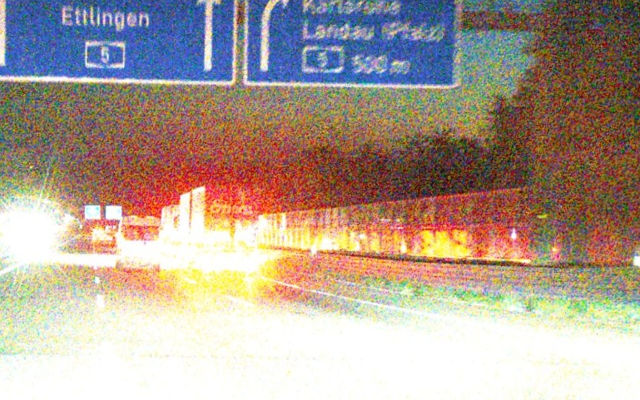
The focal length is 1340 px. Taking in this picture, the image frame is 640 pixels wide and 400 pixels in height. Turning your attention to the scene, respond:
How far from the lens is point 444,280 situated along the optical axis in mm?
44440

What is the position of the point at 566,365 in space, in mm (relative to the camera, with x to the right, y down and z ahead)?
(3051, 1974, 17203)

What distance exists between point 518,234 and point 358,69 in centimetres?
990

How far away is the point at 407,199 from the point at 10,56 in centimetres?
2655

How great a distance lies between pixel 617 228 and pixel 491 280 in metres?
4.59

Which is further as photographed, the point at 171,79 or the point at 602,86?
the point at 602,86

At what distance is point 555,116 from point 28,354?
31085 mm

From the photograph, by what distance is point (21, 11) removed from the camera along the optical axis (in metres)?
35.2

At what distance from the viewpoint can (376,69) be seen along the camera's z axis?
36722 millimetres

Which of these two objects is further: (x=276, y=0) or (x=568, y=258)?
(x=568, y=258)

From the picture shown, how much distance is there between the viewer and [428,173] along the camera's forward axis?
69.9 meters

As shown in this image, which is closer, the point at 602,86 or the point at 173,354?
the point at 173,354

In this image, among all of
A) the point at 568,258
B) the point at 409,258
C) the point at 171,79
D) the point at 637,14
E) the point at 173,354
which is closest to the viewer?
the point at 173,354

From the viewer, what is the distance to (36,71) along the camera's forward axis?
3529 centimetres

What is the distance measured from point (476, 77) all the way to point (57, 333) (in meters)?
19.0

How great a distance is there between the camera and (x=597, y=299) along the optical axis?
30.9 meters

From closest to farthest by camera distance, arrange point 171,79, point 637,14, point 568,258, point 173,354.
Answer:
1. point 173,354
2. point 171,79
3. point 568,258
4. point 637,14

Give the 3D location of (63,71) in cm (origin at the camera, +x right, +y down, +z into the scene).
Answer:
(-683, -327, 3541)

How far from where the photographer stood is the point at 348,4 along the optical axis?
36.6 m

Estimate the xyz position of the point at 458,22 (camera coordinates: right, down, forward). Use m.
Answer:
(3.68, -4.58, 37.04)

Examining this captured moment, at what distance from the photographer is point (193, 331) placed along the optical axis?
22144 millimetres

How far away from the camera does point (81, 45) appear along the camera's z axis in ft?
116

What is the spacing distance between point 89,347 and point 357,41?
65.7ft
